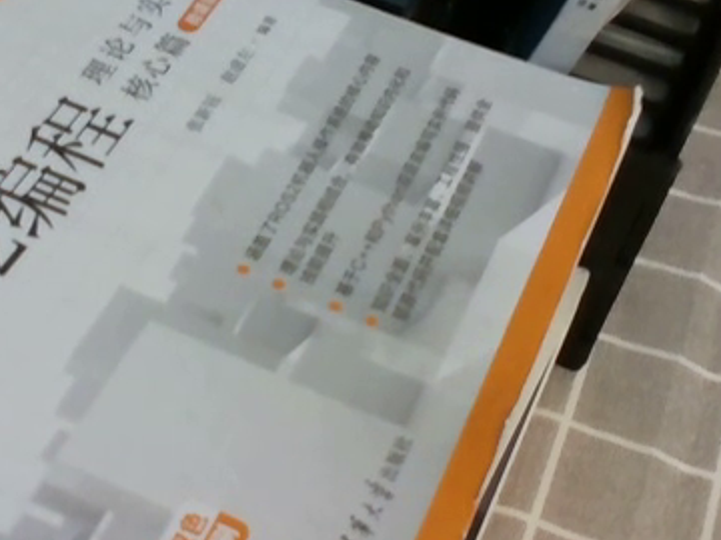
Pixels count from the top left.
[request] Where along the depth axis is the spot at (511, 381), counting from the camera?
[reply] It's about 256 mm away.
[request] I need to know which of the spot at (639, 535) and the spot at (391, 131) is farther from the camera.
[reply] the spot at (639, 535)
[request] Can you tell how far the spot at (597, 327) is from the camera?
[reply] The camera is 380 mm from the spot at (597, 327).
